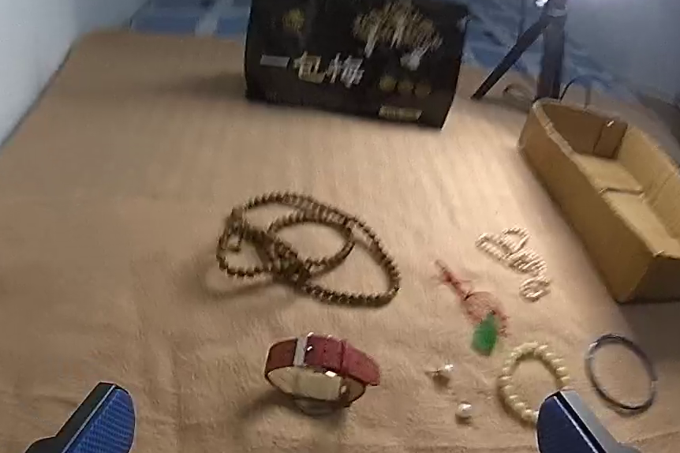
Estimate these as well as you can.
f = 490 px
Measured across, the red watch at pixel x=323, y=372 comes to 5.4 centimeters.
